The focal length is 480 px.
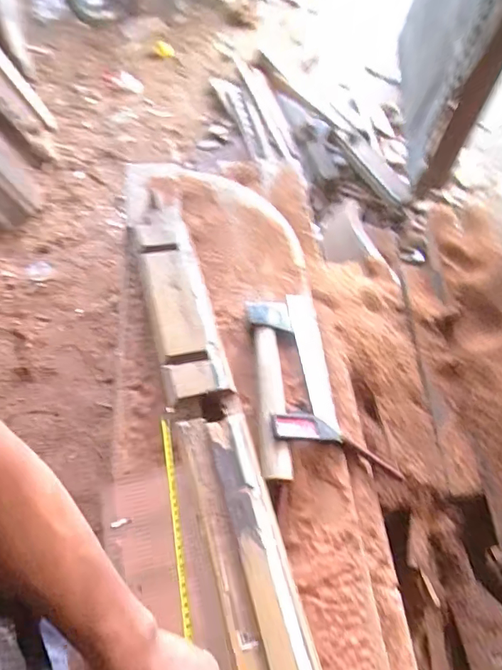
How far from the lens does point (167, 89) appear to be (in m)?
2.590

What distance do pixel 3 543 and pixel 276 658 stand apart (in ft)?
1.364

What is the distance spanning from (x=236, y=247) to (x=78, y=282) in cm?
94.2

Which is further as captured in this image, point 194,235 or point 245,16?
point 245,16

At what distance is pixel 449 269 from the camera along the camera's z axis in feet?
3.439

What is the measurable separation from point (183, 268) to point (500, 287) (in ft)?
2.187

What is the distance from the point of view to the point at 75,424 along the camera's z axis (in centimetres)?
147.6

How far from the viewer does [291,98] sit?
193.0 cm

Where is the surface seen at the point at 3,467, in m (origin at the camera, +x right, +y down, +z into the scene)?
(-0.163, 0.087, 0.314)

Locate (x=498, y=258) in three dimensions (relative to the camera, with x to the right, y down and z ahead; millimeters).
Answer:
(538, -166, 1036)

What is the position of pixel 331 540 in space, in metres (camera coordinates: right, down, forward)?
(0.121, 0.309, 0.716)

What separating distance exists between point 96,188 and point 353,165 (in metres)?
1.054

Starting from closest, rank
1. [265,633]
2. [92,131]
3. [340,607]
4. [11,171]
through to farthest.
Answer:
1. [265,633]
2. [340,607]
3. [11,171]
4. [92,131]

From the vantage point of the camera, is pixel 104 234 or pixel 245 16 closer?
pixel 104 234

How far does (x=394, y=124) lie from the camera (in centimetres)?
209.2

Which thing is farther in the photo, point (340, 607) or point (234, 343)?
point (234, 343)

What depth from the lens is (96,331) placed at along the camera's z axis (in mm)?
1675

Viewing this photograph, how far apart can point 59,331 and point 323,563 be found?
1.284m

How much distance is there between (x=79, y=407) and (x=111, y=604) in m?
1.198

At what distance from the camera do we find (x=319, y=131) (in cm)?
194.2

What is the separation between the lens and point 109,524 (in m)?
0.644

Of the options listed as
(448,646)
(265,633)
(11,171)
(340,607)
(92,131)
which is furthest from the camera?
(92,131)

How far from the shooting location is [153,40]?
8.213 ft
